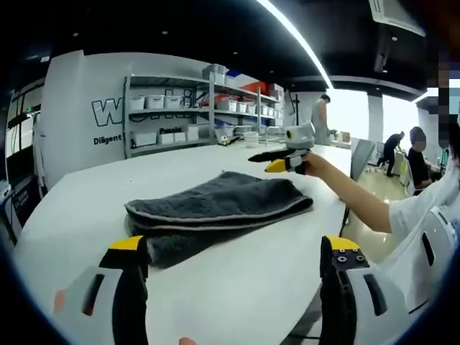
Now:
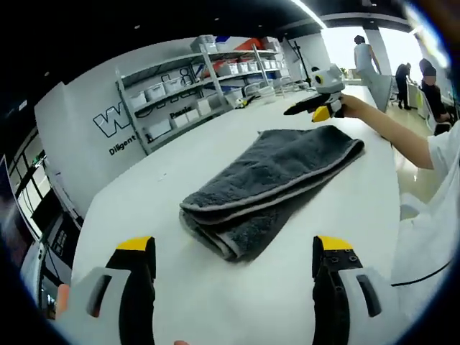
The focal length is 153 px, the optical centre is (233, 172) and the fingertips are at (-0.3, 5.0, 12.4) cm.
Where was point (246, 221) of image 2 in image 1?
[167, 235]
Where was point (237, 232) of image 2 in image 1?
[157, 241]
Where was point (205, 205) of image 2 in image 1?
[140, 210]
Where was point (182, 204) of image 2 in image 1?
[126, 204]
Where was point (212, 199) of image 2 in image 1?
[147, 208]
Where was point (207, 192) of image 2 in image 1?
[147, 202]
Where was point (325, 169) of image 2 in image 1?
[260, 216]
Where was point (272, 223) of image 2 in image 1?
[189, 245]
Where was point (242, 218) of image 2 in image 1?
[164, 232]
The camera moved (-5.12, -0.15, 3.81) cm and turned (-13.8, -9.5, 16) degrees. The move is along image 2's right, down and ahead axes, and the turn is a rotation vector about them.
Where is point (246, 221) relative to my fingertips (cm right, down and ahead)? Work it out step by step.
In image 1: (167, 235)
Lens distortion: too large to triangulate
Depth by eye ~ 17.4 cm
Right of the camera ~ 1.6 cm
Down from the camera ~ 5.8 cm
From the fingertips = (right, down, depth) - fingertips = (1.6, 5.8, 17.4) - (-0.3, 5.0, 12.4) = (1.9, 0.8, 5.0) cm
Between the fingers? no
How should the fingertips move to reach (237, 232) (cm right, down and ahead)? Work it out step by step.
In image 1: (157, 241)
Lens distortion: too large to triangulate
Depth by eye ~ 16.5 cm
Right of the camera ~ 0.5 cm
Down from the camera ~ 6.9 cm
From the fingertips = (right, down, depth) - fingertips = (0.5, 6.9, 16.5) - (-0.3, 5.0, 12.4) = (0.8, 1.9, 4.1) cm
Between the fingers? no
